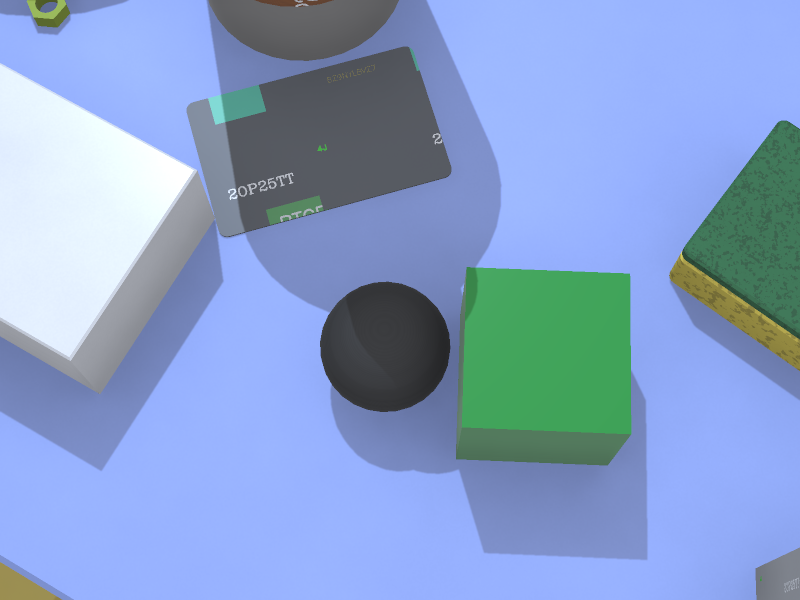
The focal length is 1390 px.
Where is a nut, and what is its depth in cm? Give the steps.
Location: (51, 16)
Edges: (32, 14), (68, 14)
Size in the image = 68 - 32 = 36 px
Physical size ≈ 1.3 cm
Distance from the camera = focal length × physical size / size in the image = 1390 × 1.3 / 36 = 50.2 cm
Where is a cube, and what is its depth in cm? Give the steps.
Location: (544, 366)
Edges: (459, 363), (630, 370)
Size in the image = √((630 - 459)² + (370 - 363)²) = 171 px
Physical size ≈ 5.2 cm
Distance from the camera = focal length × physical size / size in the image = 1390 × 5.2 / 171 = 42.3 cm
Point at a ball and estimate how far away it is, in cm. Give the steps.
Location: (385, 347)
Edges: (320, 347), (449, 347)
Size in the image = 449 - 320 = 129 px
Physical size ≈ 4.2 cm
Distance from the camera = focal length × physical size / size in the image = 1390 × 4.2 / 129 = 45.3 cm
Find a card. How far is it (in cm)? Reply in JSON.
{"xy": [317, 141], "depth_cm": 50.2}
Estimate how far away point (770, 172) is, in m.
0.466
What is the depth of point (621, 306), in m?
0.431
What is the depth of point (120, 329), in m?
0.460
